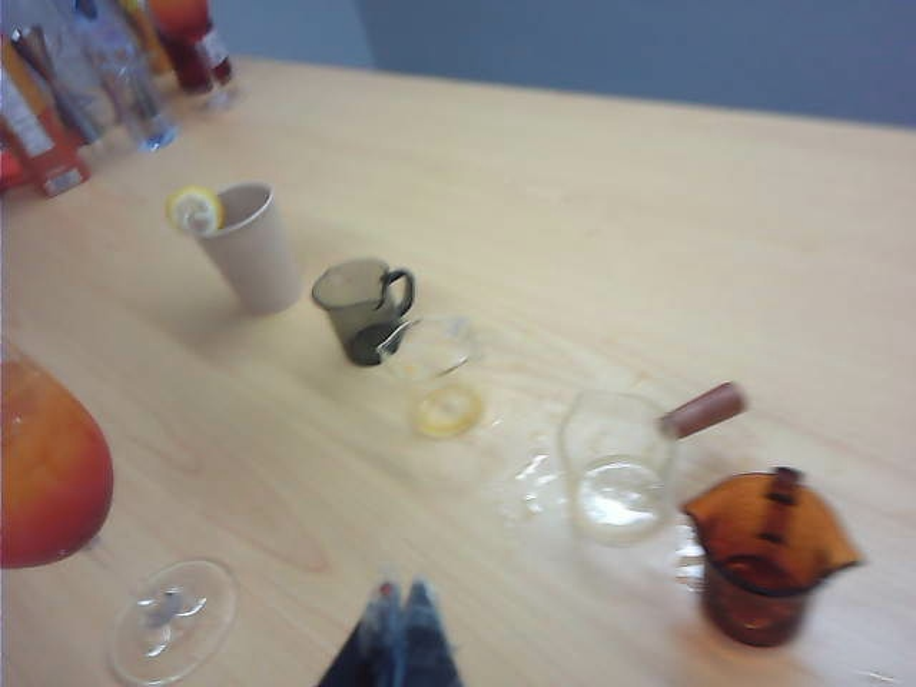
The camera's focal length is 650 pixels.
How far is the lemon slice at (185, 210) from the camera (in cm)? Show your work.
True size ≈ 4.4 cm
Opposite edges: (166, 210), (222, 210)
Size in the image = 222 − 166 = 56 px
Distance = focal length × true size / size in the image = 650 × 4.4 / 56 = 51.1 cm
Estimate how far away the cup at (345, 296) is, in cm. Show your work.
True size ≈ 6.9 cm
Opposite edges: (316, 280), (397, 326)
Size in the image = √((397 − 316)² + (326 − 280)²) = 93 px
Distance = focal length × true size / size in the image = 650 × 6.9 / 93 = 48.2 cm
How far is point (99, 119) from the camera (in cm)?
106.4
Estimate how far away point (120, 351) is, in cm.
58.0
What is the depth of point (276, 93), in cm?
99.1
